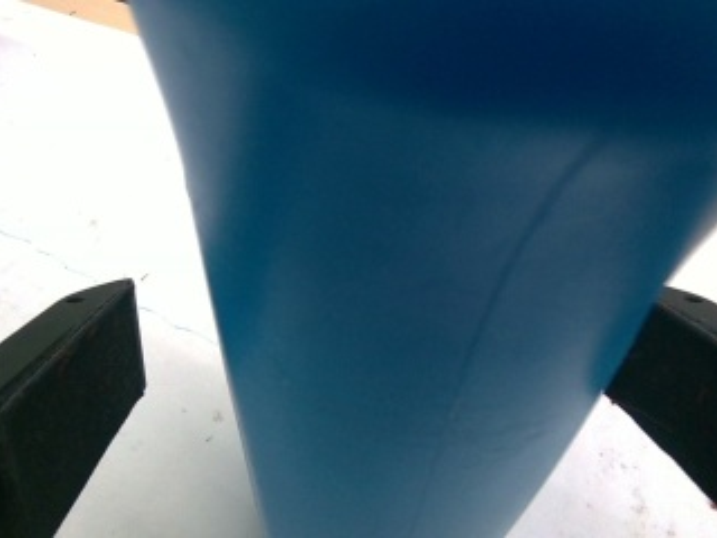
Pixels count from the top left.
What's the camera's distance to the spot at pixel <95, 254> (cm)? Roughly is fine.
21 cm.
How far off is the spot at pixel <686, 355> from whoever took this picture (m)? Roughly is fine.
The spot at pixel <686, 355> sits about 0.08 m away.
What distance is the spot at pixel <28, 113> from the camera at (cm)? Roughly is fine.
Roughly 29 cm.
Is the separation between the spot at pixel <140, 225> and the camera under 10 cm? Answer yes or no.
no
